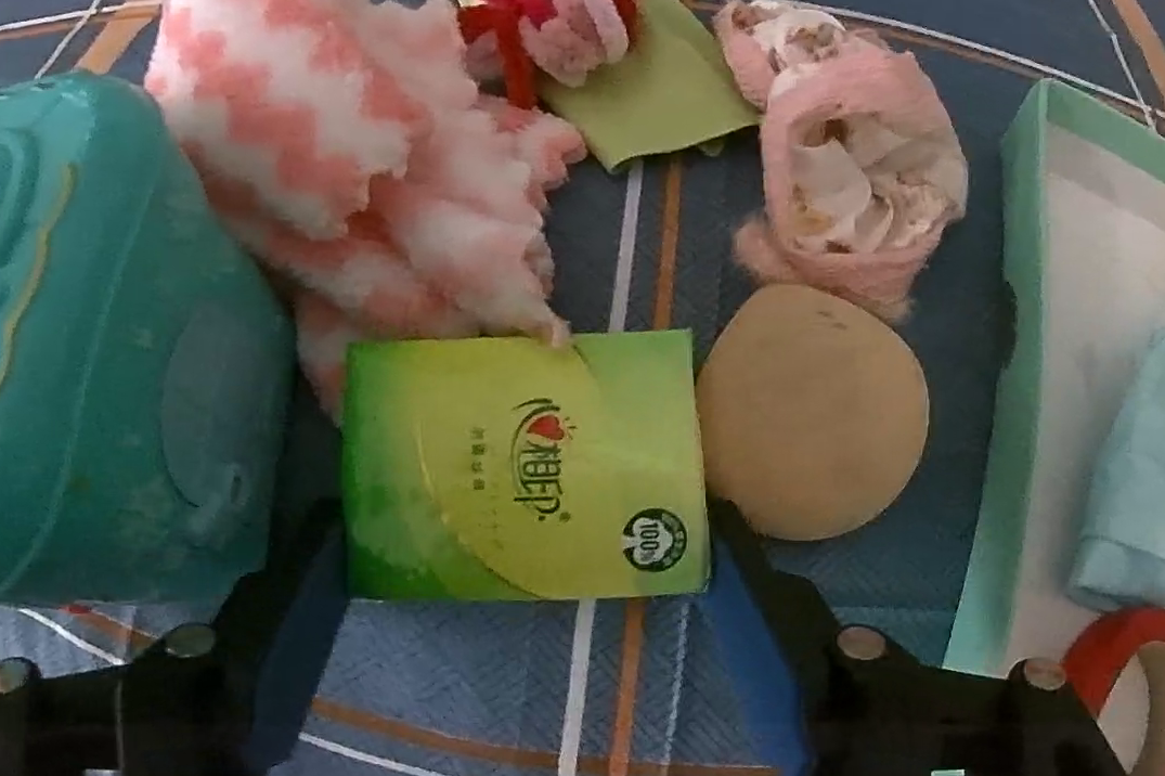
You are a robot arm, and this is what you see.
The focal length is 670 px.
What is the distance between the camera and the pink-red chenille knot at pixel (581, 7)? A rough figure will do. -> It's 14 cm away.
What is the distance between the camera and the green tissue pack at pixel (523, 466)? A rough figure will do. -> It's 11 cm away.
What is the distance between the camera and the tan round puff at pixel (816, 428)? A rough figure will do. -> It's 12 cm away.
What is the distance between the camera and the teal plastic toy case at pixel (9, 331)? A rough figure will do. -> It's 6 cm away.
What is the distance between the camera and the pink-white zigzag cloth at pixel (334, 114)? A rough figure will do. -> It's 11 cm away.
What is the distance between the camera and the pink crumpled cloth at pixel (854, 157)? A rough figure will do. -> It's 12 cm away.
